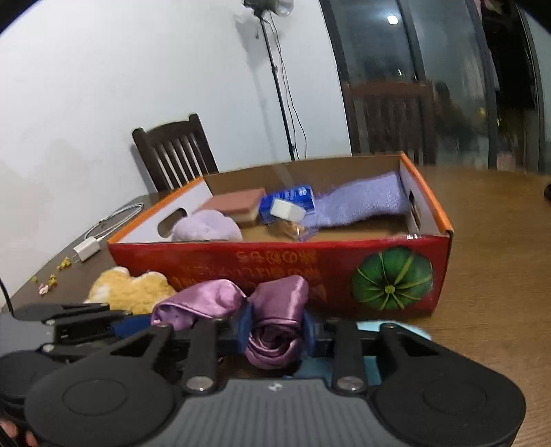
<question>Would you say the white charger located at (87,249) lies more than 20 centimetres from where the camera is?</question>
<answer>yes</answer>
<question>Would you say the box located at (240,261) lies more than 43 centimetres from where the camera is?</question>
<answer>no</answer>
<question>Would you say point (141,98) lies more than 30 centimetres from where the camera is?</question>
<answer>yes</answer>
<question>Would you say point (440,144) lies more than 120 centimetres from where the camera is?</question>
<answer>yes</answer>
<question>Would you say point (129,259) lies more than 10 centimetres from where the camera is?</question>
<answer>yes</answer>
